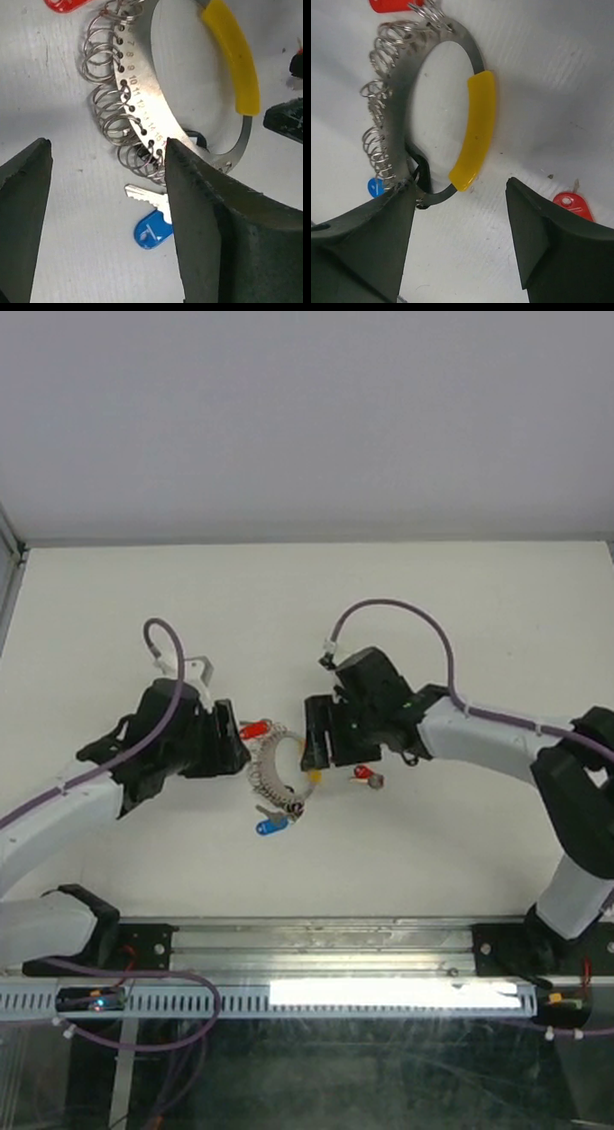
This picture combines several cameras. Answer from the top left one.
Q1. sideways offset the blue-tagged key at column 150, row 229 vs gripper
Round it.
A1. 1 inch right

